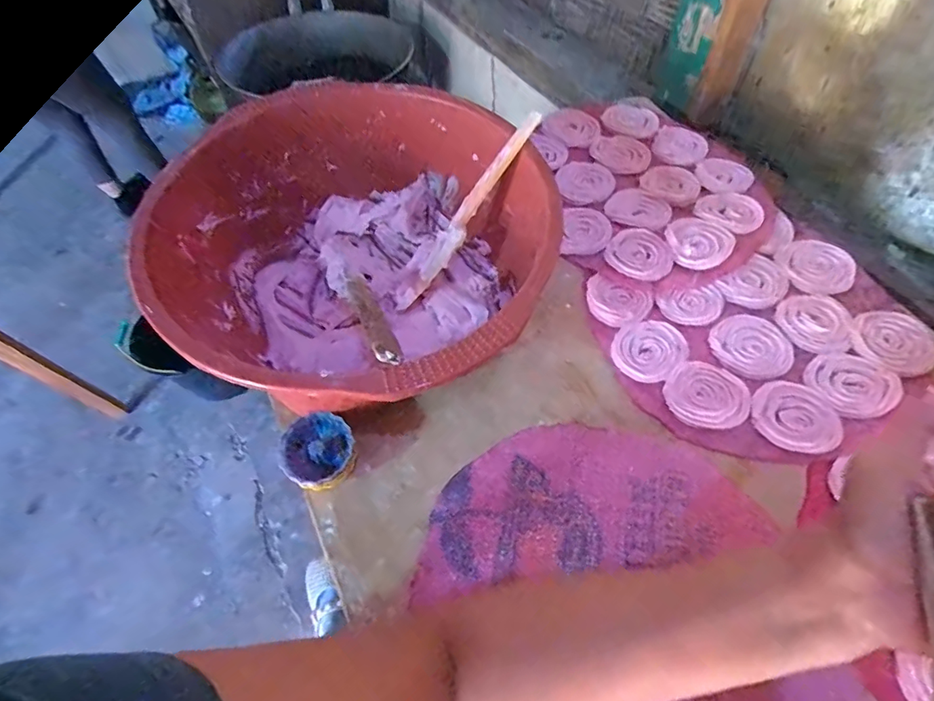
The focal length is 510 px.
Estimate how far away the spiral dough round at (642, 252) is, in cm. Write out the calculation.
Opposite edges: (603, 255), (673, 255)
Real size ≈ 8.1 cm
Size in pixels = 673 - 603 = 70 px
Distance = focal length * real size / size in pixels = 510 * 8.1 / 70 = 59.0 cm
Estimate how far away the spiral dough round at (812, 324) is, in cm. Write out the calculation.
Opposite edges: (774, 320), (852, 320)
Real size ≈ 8.3 cm
Size in pixels = 852 - 774 = 78 px
Distance = focal length * real size / size in pixels = 510 * 8.3 / 78 = 54.3 cm
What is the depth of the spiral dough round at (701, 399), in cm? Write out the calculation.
Opposite edges: (662, 394), (750, 394)
Real size ≈ 8.6 cm
Size in pixels = 750 - 662 = 88 px
Distance = focal length * real size / size in pixels = 510 * 8.6 / 88 = 49.8 cm
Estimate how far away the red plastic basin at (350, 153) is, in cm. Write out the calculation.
Opposite edges: (128, 248), (560, 248)
Real size ≈ 45.4 cm
Size in pixels = 560 - 128 = 432 px
Distance = focal length * real size / size in pixels = 510 * 45.4 / 432 = 53.6 cm
